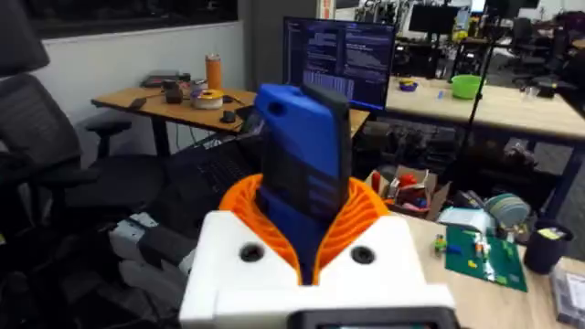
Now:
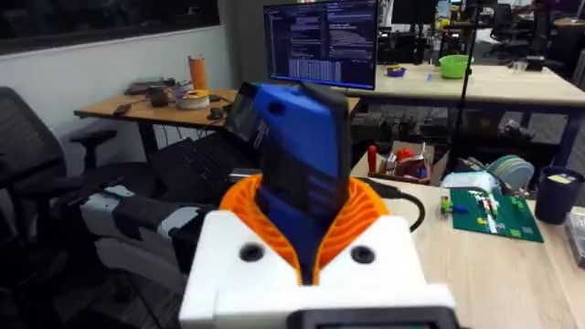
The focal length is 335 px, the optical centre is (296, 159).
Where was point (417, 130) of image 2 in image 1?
[423, 143]
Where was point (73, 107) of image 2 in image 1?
[90, 95]
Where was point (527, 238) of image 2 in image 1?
[513, 286]
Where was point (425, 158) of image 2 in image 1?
[426, 187]
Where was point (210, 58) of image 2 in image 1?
[226, 56]
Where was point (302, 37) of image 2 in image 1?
[318, 51]
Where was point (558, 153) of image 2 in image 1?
[558, 185]
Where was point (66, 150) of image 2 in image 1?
[81, 137]
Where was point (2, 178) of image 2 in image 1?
[24, 175]
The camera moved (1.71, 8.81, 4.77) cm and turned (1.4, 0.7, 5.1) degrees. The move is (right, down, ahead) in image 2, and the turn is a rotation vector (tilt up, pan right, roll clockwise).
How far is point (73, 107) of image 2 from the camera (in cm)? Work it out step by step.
In image 1: (90, 95)
Lens distortion: small
Without the rotation = (90, 95) rotated by (-1.4, -0.7, -5.1) degrees = (81, 122)
Parallax in y = 122 − 107 = 15 px
Pixels from centre = 122 − 159 = -37 px
Depth = (focal length × move down − pixels from centre × move ahead) / parallax = (335 × 8.81 − (-37) × 4.77) / 15 = (2951.35 − (-176.49)) / 15 = 3127.84 / 15 = 208.5 cm
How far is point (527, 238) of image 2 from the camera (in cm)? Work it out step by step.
In image 1: (513, 286)
Lens distortion: small
Without the rotation = (513, 286) rotated by (-1.4, -0.7, -5.1) degrees = (520, 275)
Parallax in y = 275 − 238 = 37 px
Pixels from centre = 275 − 159 = 116 px
Depth = (focal length × move down − pixels from centre × move ahead) / parallax = (335 × 8.81 − 116 × 4.77) / 37 = (2951.35 − 553.32) / 37 = 2398.03 / 37 = 64.8 cm
